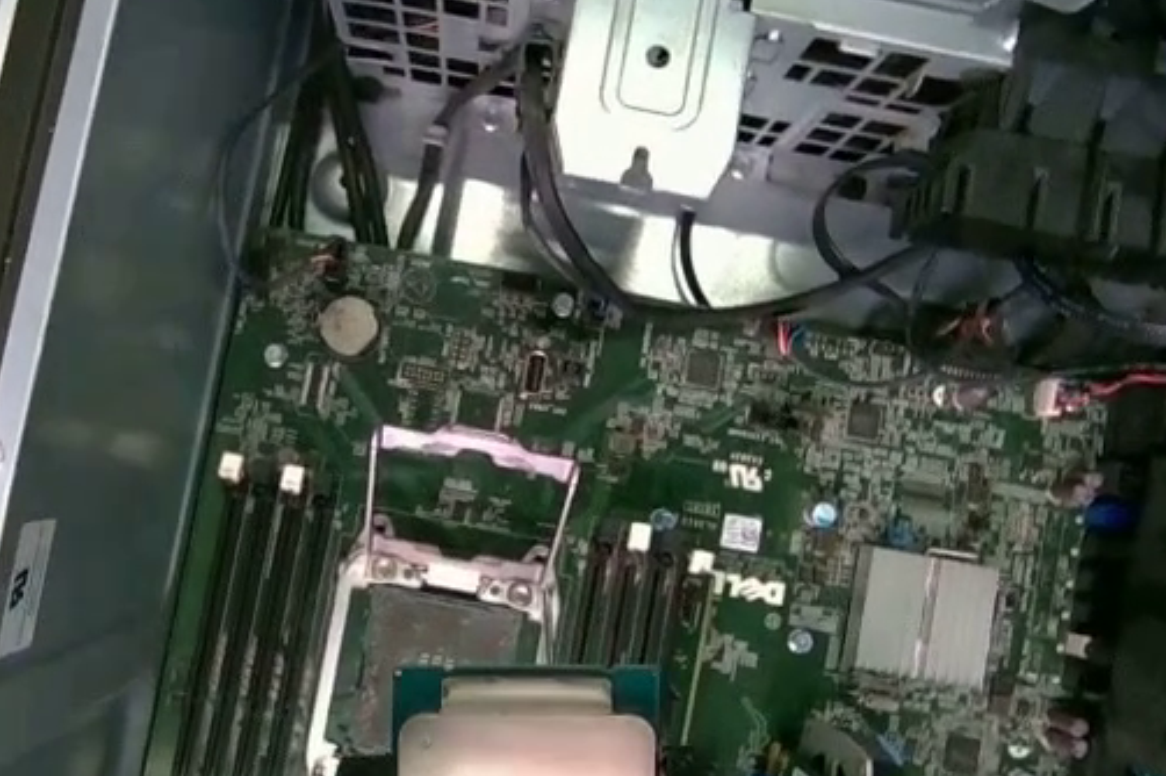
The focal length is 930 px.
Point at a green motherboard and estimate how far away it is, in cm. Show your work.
Location: (835, 561)
Endpoints: (187, 556), (1064, 630)
Apparent size = sqrt((1064 - 187)**2 + (630 - 556)**2) = 880 px
True size ~ 30.2 cm
Distance = focal length * true size / apparent size = 930 * 30.2 / 880 = 31.9 cm
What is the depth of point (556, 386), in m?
0.319
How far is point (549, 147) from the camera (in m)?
0.251
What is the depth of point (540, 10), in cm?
26.3
